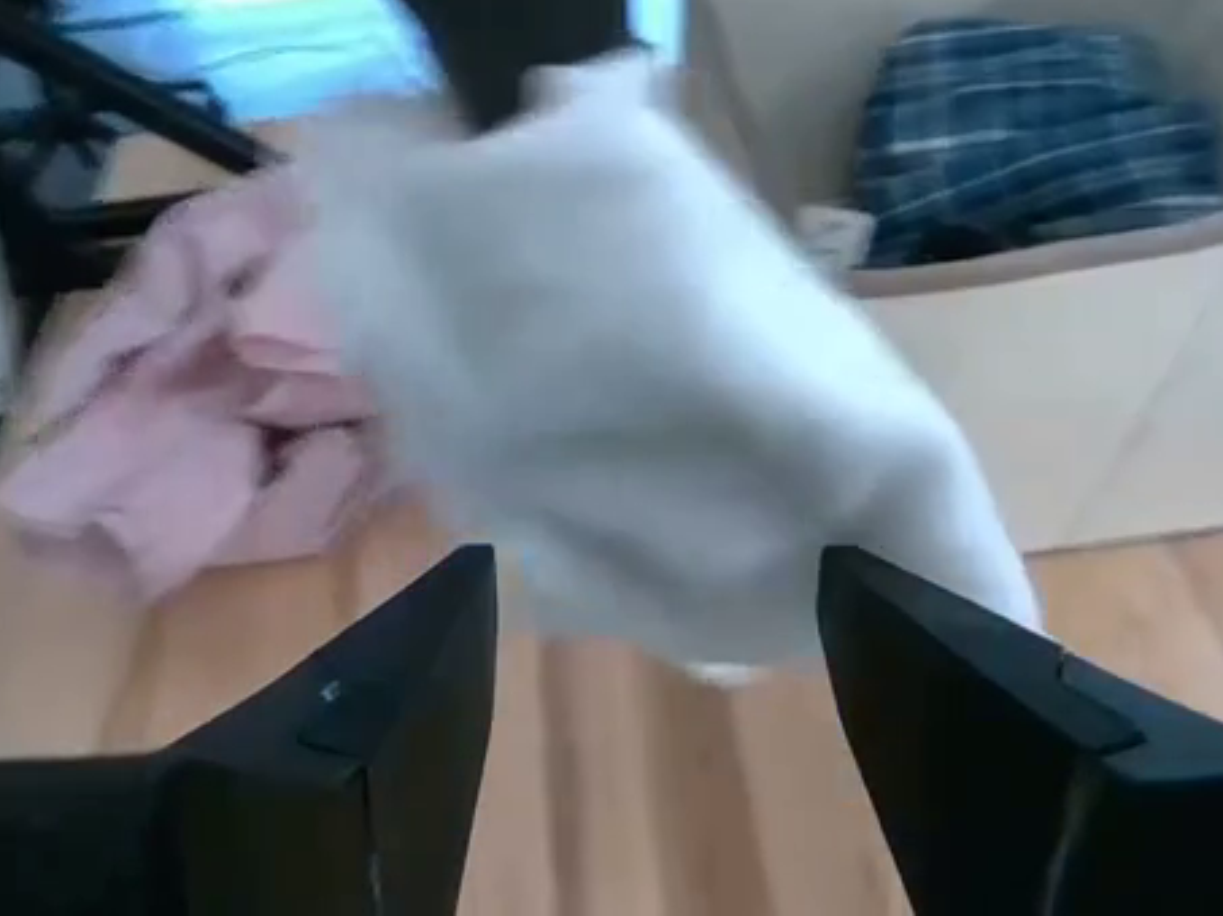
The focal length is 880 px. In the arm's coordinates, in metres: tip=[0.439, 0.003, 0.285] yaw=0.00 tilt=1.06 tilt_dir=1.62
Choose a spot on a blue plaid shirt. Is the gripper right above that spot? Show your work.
Blue plaid shirt: at (1038, 144)
Where the gripper would land: (683, 668)
Offset right in the picture ~ 0.196 m
Offset up in the picture ~ 0.332 m
Picture right, in the arm's axes = (cos(yaw), sin(yaw)) = (cos(0.00), sin(0.00)) = (1.000, 0.000)
Picture up, in the arm's axes = (-sin(yaw), cos(yaw)) = (0.000, 1.000)
Move = offset right * picture right + offset up * picture up = 0.196 * (1.000, 0.000) + 0.332 * (0.000, 1.000) = (0.196, 0.332) m
Goal = tip + move = (0.439, 0.003) + (0.196, 0.332) = (0.635, 0.335) m
Length of the move = sqrt(0.196**2 + 0.332**2) = 0.386 m
Lined up (within 0.02 m)? 0.386 >= 0.02, so no
